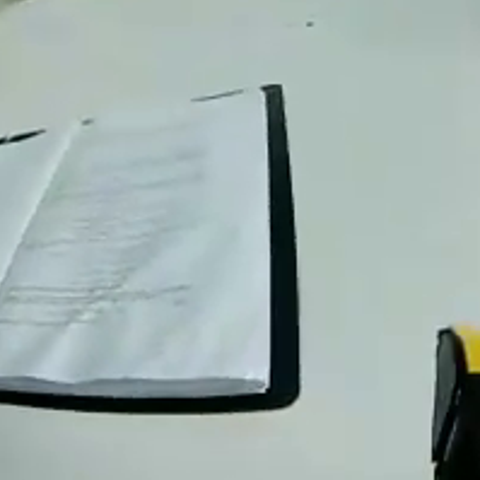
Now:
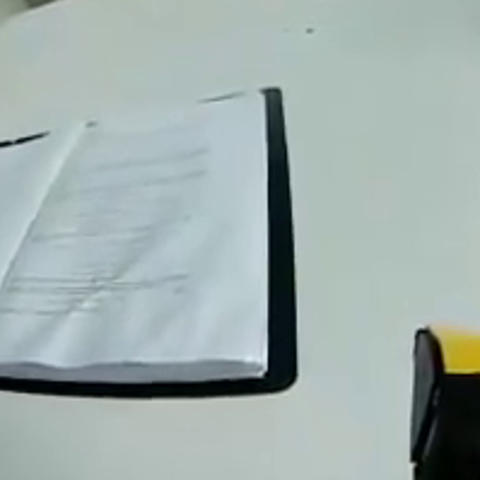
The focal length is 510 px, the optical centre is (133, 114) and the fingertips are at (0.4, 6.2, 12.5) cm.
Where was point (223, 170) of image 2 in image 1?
[223, 172]
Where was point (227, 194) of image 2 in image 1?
[228, 198]
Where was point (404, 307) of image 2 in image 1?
[409, 312]
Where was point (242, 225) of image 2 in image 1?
[243, 232]
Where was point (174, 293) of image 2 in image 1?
[175, 304]
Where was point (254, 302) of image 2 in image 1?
[257, 315]
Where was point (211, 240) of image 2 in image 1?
[212, 248]
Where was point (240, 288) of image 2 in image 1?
[242, 300]
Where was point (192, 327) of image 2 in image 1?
[195, 341]
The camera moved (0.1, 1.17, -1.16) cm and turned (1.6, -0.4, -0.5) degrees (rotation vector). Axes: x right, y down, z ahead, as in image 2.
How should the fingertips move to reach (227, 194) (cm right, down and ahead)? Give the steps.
Match in image 1: (228, 198)
Lens distortion: small
Without the rotation = (228, 198) rotated by (-1.6, 0.4, 0.5) degrees = (231, 214)
Disparity in y = 214 - 194 = 20 px
Pixels from centre = 214 - 114 = 100 px
Depth = (focal length × move down - pixels from centre × move ahead) / disparity = (510 × 1.17 - 100 × (-1.16)) / 20 = (596.7 - (-116)) / 20 = 712.7 / 20 = 35.6 cm
Right of the camera ≈ 6.7 cm
Down from the camera ≈ 5.7 cm
Offset = (right, down, depth) - fingertips = (6.7, 5.7, 35.6) - (0.4, 6.2, 12.5) = (6.3, -0.5, 23.1) cm
Between the fingers? no
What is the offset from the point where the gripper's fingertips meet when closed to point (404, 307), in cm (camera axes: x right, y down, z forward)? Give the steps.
Match in image 1: (409, 312)
Lens distortion: too large to triangulate
Depth by eye ≈ 22.9 cm
Right of the camera ≈ 14.3 cm
Down from the camera ≈ 10.2 cm
Offset = (right, down, depth) - fingertips = (14.3, 10.2, 22.9) - (0.4, 6.2, 12.5) = (13.9, 4.0, 10.4) cm
Between the fingers? no
